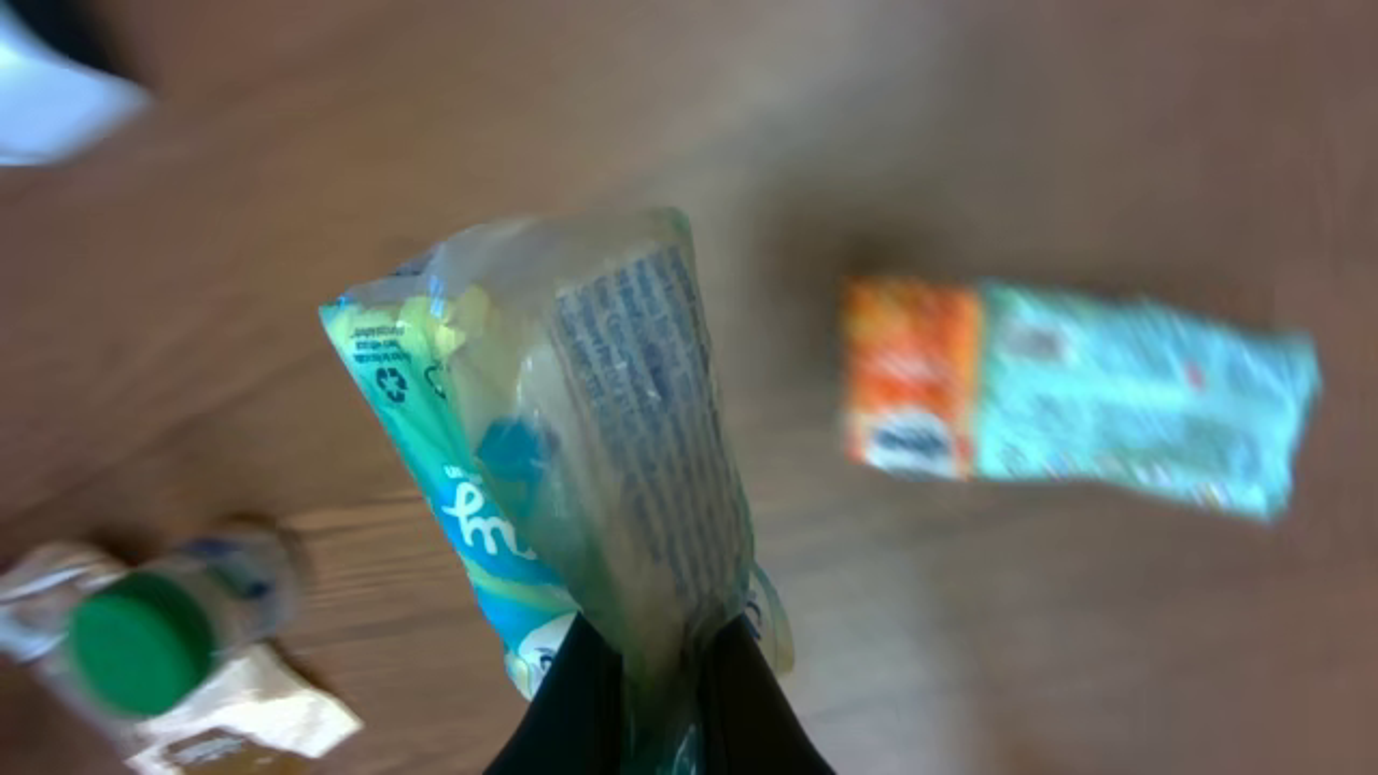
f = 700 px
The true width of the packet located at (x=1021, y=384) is 7.2 cm.
